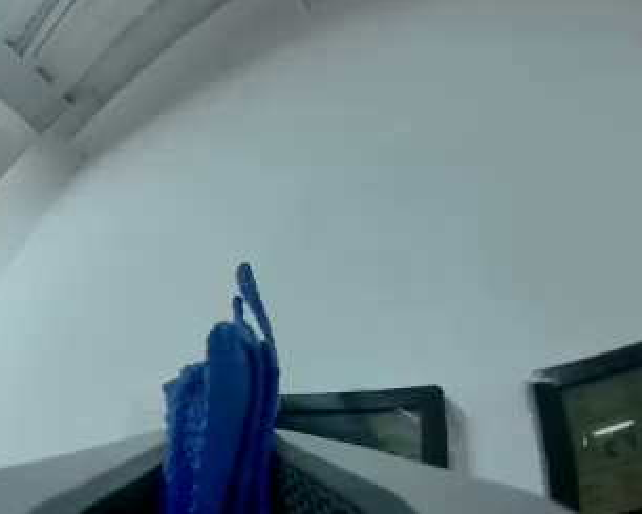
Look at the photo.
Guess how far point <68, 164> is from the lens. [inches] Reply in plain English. Point <68, 164> is at a depth of 46.5 in.
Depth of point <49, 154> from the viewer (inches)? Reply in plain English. The distance between the camera and point <49, 154> comes out to 44.1 in.
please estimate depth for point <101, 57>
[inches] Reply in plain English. Looking through the camera, point <101, 57> is about 50.1 in away.
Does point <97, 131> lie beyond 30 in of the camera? yep
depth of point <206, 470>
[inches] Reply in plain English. Looking through the camera, point <206, 470> is about 2.7 in away.
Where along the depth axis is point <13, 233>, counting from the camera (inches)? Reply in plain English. From the lens, point <13, 233> is about 35.6 in away.
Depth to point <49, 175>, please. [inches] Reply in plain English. The distance between the lens and point <49, 175> is 43.2 in.
